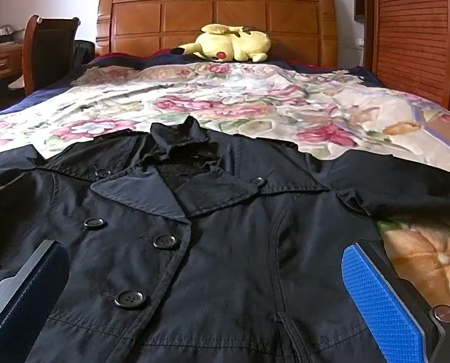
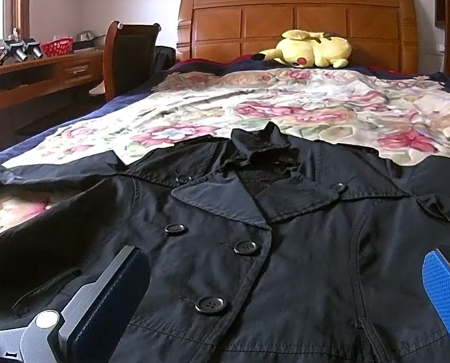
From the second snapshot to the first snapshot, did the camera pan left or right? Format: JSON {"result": "right"}
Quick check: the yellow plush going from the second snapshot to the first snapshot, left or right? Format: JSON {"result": "left"}
